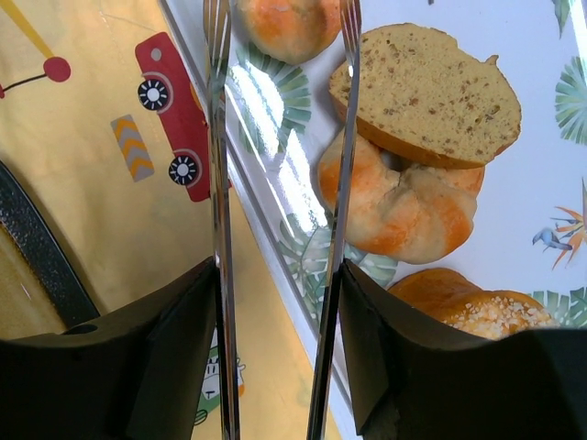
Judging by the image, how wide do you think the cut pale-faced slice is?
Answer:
roughly 9.1 centimeters
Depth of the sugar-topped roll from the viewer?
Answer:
The depth is 20.7 centimeters.
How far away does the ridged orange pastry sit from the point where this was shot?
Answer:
The ridged orange pastry sits about 21.8 centimeters away.
